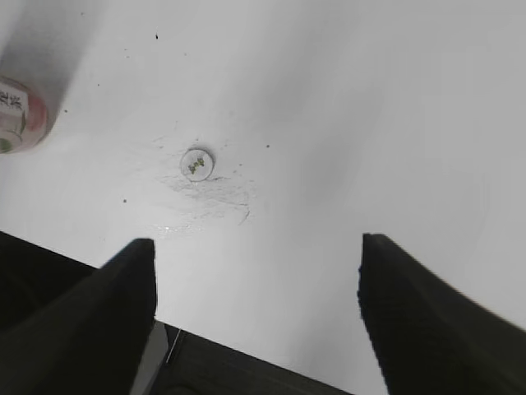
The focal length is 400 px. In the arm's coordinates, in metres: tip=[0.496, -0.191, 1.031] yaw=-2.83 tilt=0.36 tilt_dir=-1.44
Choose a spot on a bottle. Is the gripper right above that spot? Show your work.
Bottle: at (22, 110)
Going straight down, the gripper lands at: (237, 188)
Offset right in the picture ≈ -0.164 m
Offset up in the picture ≈ 0.065 m
Picture right, in the arm's axes = (cos(yaw), sin(yaw)) = (cos(-2.83), sin(-2.83)) = (-0.952, -0.307)
Picture up, in the arm's axes = (-sin(yaw), cos(yaw)) = (0.307, -0.952)
Move = offset right × picture right + offset up × picture up = -0.164 × (-0.952, -0.307) + 0.065 × (0.307, -0.952) = (0.176, -0.012) m
Goal = tip + move = (0.496, -0.191) + (0.176, -0.012) = (0.672, -0.203) m
Length of the move = √(0.176² + (-0.012)²) = 0.176 m
Lined up (within 0.02 m)? 0.176 ≥ 0.02, so no
